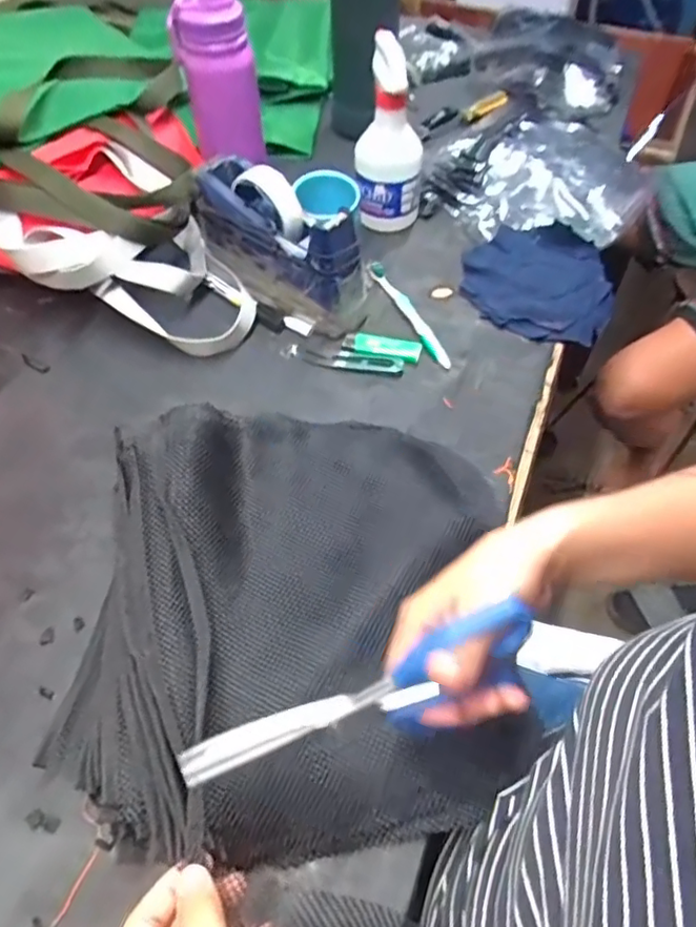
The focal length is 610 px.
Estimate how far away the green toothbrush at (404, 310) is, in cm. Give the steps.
Edge pixels: (370, 264), (450, 368)
Actual size parallel to the image plane ≈ 14.1 cm
Size in the image = sqrt((450 - 370)^2 + (368 - 264)^2) = 131 px
Distance = focal length * actual size / size in the image = 610 * 14.1 / 131 = 65.7 cm
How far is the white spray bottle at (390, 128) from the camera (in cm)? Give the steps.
Edge pixels: (389, 30), (387, 233)
Actual size parallel to the image plane ≈ 23.0 cm
Size in the image = sqrt((389 - 387)^2 + (233 - 30)^2) = 203 px
Distance = focal length * actual size / size in the image = 610 * 23.0 / 203 = 69.1 cm
